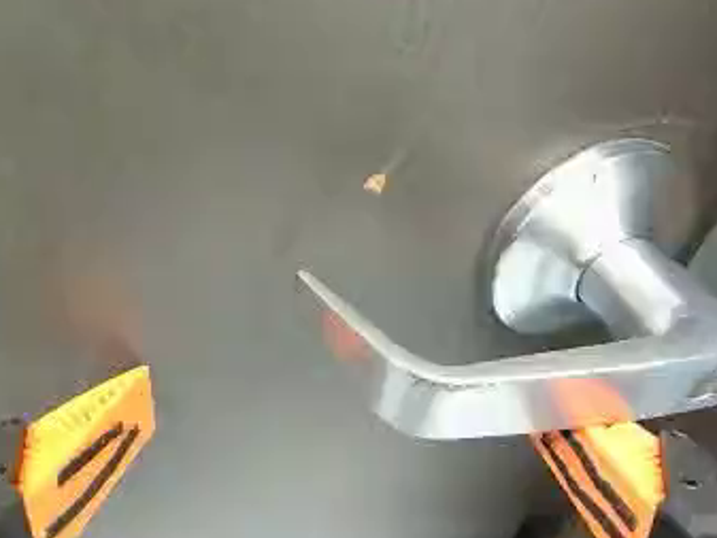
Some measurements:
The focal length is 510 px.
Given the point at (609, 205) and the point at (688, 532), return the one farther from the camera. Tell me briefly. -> The point at (609, 205), I'd say.
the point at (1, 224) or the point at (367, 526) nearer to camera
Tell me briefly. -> The point at (1, 224) is nearer the lens.
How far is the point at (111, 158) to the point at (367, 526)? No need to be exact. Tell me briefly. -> About 320 mm, straight-line.
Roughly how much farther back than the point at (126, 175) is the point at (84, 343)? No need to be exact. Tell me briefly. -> Something like 35 mm.
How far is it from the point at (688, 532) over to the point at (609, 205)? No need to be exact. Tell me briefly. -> I'd say 192 mm.
